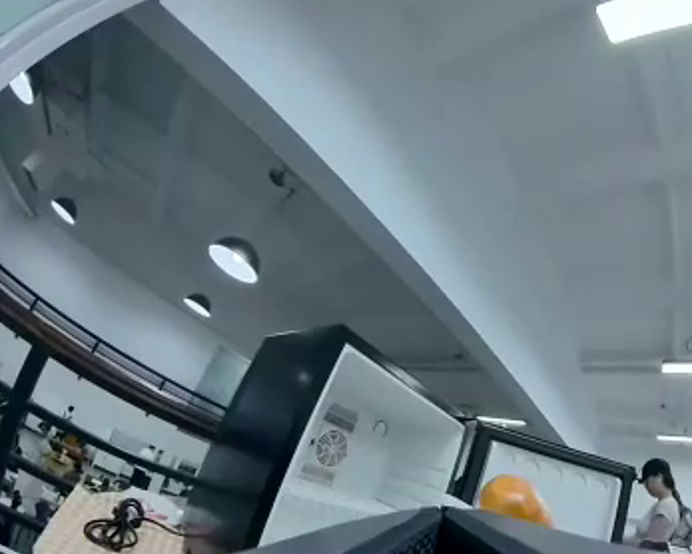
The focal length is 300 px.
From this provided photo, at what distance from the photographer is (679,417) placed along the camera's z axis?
108.79 inches

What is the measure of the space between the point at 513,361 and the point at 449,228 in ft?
4.236

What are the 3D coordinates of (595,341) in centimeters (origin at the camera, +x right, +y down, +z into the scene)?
(337.1, 73.5, 312.7)

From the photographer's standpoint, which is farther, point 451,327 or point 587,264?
point 587,264

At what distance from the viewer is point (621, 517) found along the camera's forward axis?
0.328 metres

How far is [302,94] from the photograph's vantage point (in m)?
1.490

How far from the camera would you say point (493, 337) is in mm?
2076

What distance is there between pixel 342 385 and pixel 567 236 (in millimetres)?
2968

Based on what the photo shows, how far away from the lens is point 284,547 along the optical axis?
0.065 meters

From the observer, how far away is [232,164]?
132.84 inches

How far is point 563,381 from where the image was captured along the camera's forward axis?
294.8cm

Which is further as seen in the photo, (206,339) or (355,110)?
(206,339)

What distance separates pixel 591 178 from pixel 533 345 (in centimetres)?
167.8

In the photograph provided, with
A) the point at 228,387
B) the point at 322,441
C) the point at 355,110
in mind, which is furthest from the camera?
the point at 228,387

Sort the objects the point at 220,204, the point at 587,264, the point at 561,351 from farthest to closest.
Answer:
the point at 220,204, the point at 561,351, the point at 587,264

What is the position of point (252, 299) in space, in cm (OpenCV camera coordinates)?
(-160.7, 35.6, 532.7)

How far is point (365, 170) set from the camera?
1628 millimetres

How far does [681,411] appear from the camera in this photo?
2.678 metres

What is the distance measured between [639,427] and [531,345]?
14.061ft

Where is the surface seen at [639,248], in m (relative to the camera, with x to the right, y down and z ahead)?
(2.756, -0.477, 2.099)

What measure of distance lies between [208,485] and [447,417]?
1.687 ft

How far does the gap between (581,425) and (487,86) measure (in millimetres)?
4703

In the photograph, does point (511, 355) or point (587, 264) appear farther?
point (587, 264)
